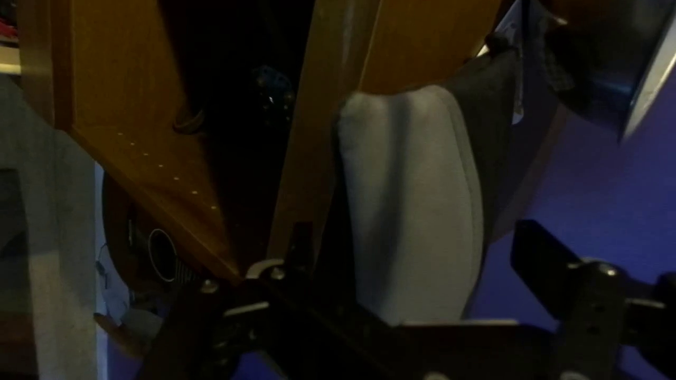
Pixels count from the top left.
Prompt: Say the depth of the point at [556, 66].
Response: 20.1 cm

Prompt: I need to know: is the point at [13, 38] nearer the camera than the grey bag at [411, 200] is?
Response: nope

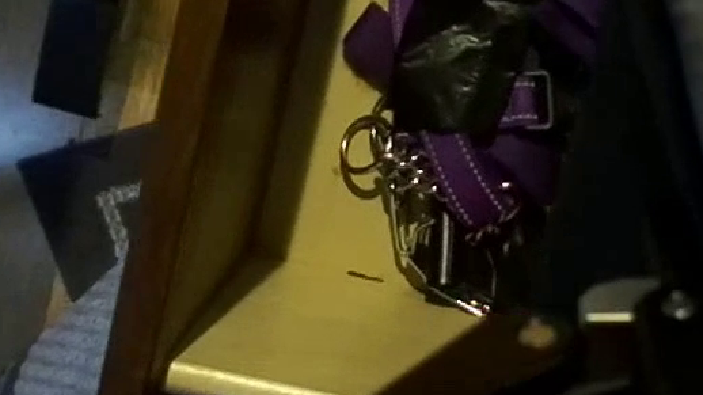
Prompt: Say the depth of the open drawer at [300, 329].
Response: 43.8 cm

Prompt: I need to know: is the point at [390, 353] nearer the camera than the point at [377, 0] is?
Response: yep

